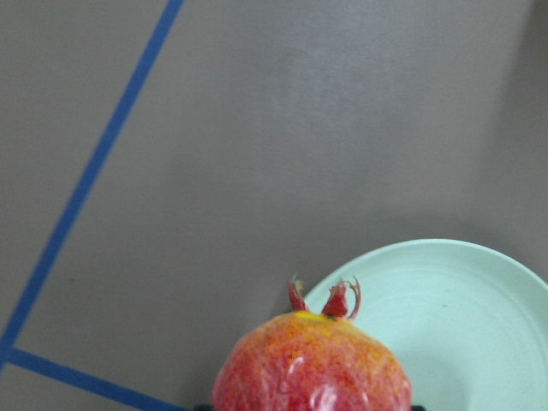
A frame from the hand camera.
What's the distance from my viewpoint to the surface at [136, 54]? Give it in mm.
279
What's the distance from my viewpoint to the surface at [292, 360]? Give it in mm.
157
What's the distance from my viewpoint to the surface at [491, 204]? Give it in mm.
296
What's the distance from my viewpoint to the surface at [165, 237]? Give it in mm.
272
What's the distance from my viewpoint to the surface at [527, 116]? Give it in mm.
305
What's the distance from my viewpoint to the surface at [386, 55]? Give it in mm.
297
